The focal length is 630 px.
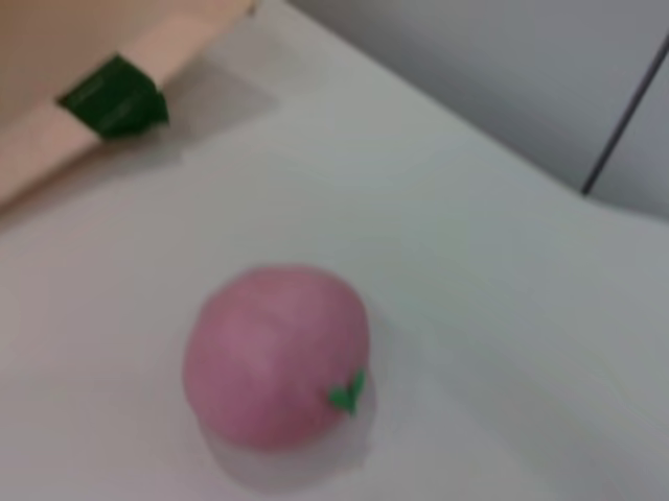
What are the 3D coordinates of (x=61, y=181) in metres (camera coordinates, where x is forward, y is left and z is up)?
(0.316, 0.139, 0.035)

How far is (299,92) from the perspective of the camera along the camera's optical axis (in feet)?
1.247

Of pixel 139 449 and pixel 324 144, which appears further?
pixel 324 144

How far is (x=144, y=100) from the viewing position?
1.034 feet

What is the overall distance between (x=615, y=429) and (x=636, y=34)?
189mm

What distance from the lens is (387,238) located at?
31.7cm

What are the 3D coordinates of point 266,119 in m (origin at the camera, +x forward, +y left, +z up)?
(0.362, 0.043, 0.076)

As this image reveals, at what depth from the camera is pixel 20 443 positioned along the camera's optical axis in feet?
0.785

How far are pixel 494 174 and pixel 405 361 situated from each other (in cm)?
13.3

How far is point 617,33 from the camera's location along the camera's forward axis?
31.9 cm

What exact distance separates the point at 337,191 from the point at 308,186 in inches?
0.59

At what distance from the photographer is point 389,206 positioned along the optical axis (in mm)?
330

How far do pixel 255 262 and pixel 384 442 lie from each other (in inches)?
4.03

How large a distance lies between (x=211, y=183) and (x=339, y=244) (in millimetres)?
75

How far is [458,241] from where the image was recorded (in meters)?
0.321

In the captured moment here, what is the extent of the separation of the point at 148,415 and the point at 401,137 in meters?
0.205

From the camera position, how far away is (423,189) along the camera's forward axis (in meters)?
0.341

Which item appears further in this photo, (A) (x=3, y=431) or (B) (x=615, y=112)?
(B) (x=615, y=112)

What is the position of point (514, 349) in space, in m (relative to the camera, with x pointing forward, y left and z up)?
(0.285, -0.078, -0.044)

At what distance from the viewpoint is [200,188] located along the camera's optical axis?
0.324 meters
